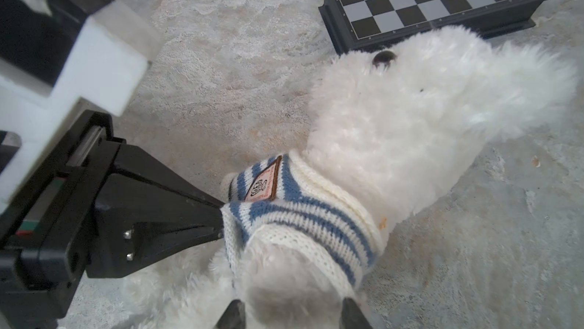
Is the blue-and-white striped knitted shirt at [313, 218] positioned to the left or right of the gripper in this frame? right
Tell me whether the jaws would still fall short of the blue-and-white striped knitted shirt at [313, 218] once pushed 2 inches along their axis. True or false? false
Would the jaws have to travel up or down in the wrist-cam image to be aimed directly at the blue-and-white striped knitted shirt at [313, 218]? up
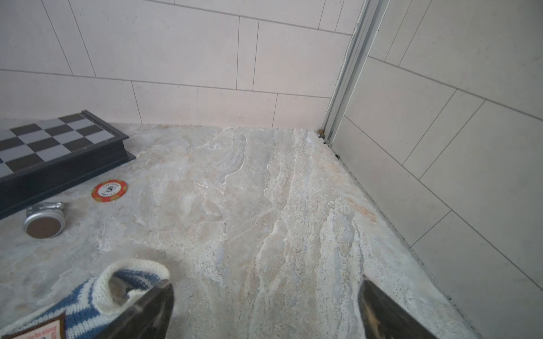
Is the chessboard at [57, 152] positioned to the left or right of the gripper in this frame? left
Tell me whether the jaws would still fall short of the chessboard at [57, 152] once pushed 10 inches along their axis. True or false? false
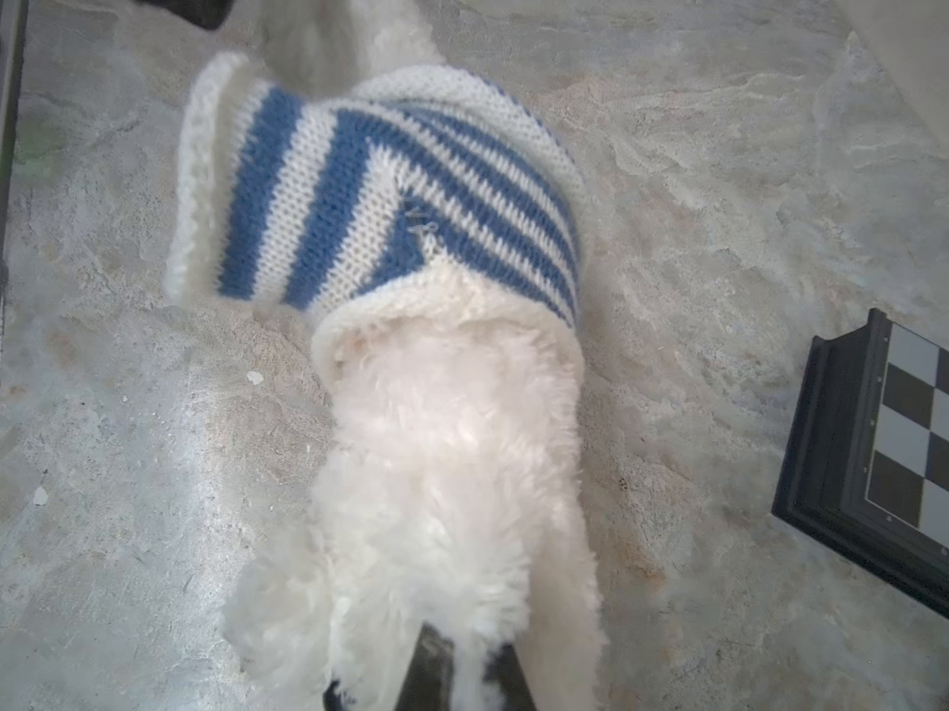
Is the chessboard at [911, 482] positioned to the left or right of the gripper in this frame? right
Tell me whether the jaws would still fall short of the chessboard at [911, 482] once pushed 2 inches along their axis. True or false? true
